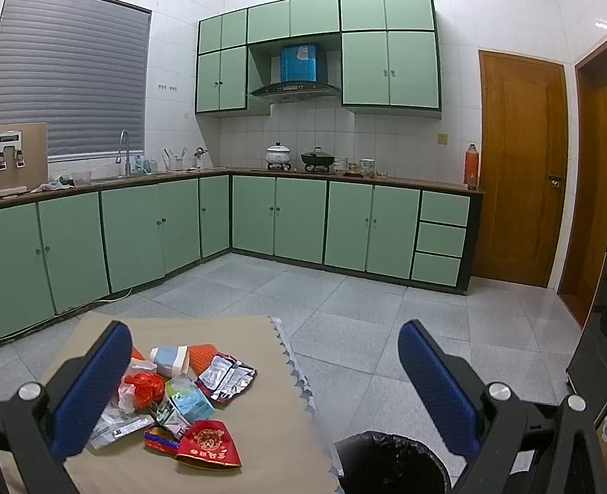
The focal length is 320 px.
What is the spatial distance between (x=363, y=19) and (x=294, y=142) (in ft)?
4.517

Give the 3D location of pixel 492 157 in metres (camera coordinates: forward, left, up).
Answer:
(2.377, -1.651, 0.740)

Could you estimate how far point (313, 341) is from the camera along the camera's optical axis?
5.477 ft

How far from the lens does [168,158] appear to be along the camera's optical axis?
2750mm

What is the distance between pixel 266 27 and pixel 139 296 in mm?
2505

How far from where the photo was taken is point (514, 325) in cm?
178.1

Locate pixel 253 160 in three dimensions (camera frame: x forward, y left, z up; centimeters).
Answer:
(326.6, 51.7, 89.9)

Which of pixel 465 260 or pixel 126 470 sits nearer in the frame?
pixel 126 470

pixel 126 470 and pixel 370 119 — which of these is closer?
pixel 126 470

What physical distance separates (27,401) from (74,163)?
2479 mm

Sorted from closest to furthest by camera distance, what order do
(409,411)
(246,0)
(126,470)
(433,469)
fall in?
(126,470), (433,469), (409,411), (246,0)

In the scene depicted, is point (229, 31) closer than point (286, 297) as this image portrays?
No

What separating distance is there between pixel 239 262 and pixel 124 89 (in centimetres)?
182.0

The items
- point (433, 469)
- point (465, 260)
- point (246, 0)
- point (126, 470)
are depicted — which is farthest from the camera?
point (246, 0)

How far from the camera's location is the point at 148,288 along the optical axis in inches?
84.80

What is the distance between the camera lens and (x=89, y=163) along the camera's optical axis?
6.540 ft

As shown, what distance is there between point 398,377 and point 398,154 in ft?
6.458

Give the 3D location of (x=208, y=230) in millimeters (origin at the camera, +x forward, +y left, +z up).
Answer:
(2673, 802, 142)

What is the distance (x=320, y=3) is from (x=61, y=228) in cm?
259.3

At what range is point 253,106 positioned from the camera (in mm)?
2814

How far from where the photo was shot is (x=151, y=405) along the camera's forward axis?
0.460m

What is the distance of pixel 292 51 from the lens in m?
2.535

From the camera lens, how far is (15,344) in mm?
1179
